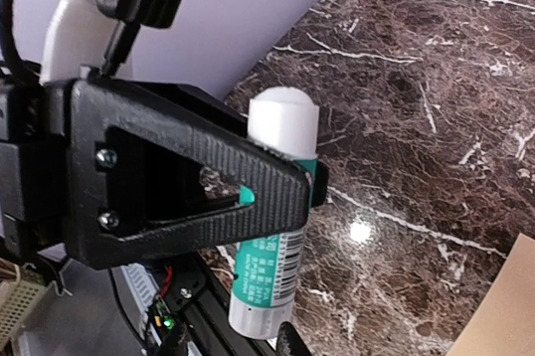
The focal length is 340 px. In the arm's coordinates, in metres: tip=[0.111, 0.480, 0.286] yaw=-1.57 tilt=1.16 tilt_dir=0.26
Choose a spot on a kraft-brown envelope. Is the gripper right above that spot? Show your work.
Kraft-brown envelope: pixel (508, 327)
Going straight down, the gripper lands at: (261, 342)
Error right in the picture ~ 0.140 m
Error up in the picture ~ -0.006 m (as if seen from straight overhead; perspective puts the point's pixel above the landing spot)
Picture right, in the arm's axes = (cos(yaw), sin(yaw)) = (cos(-1.57), sin(-1.57)) = (0.001, -1.000)
Picture up, in the arm's axes = (-sin(yaw), cos(yaw)) = (1.000, 0.001)
Move = error right * picture right + error up * picture up = 0.140 * (0.001, -1.000) + (-0.006) * (1.000, 0.001) = (-0.006, -0.140) m
New position = tip + move = (0.111, 0.480) + (-0.006, -0.140) = (0.105, 0.340) m
Length of the move = sqrt((-0.006)**2 + (-0.140)**2) = 0.140 m
Lined up (within 0.02 m)? 0.140 >= 0.02, so no
